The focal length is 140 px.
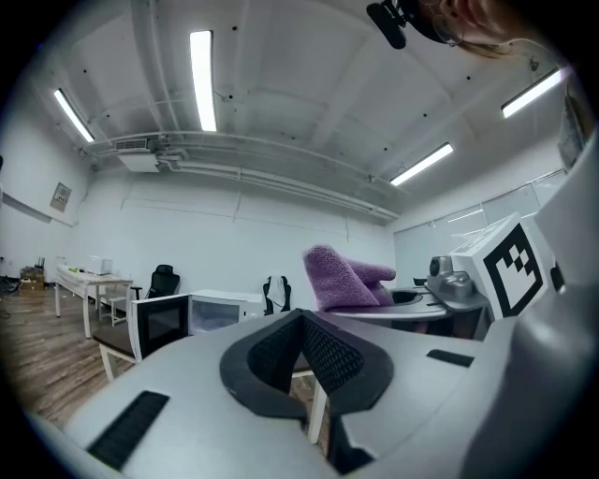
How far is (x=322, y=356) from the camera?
0.252 ft

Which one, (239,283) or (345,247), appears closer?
(239,283)

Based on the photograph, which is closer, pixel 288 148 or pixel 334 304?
pixel 334 304

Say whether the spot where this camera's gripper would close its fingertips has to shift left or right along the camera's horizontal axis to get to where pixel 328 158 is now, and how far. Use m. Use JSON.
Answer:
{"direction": "right", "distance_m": 0.449}

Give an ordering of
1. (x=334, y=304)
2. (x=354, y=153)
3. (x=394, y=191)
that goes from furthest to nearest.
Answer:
(x=394, y=191) → (x=354, y=153) → (x=334, y=304)

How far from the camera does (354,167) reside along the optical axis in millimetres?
2248

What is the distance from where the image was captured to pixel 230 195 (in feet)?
8.497

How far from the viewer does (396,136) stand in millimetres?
2110

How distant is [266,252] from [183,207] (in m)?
1.842

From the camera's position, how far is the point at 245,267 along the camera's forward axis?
7.819ft

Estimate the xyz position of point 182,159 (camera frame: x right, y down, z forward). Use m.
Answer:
(-2.078, -1.463, 1.884)

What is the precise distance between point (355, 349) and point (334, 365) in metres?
0.023

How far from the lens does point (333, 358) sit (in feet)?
0.223

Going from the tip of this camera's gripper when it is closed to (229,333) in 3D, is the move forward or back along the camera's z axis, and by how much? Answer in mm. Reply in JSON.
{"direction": "back", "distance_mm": 37}

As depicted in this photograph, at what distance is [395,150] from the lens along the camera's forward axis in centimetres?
242.0

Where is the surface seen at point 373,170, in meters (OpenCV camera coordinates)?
(1.812, -1.739, 3.030)

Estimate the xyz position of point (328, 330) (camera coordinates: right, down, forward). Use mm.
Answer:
(18, 56, 79)

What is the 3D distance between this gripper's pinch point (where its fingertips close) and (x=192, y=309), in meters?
0.882

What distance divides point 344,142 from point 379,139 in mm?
725

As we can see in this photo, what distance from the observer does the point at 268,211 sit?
276.8 cm

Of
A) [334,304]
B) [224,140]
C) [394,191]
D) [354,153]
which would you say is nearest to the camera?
[334,304]

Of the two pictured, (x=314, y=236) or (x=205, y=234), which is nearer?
(x=205, y=234)

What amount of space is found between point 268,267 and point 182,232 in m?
1.722

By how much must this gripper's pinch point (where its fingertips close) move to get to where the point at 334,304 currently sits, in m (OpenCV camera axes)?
(0.023, 0.004, 0.010)

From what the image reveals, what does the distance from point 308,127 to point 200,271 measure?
10.719 ft

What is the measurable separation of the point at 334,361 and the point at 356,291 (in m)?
0.061

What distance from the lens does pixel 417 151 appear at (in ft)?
7.368
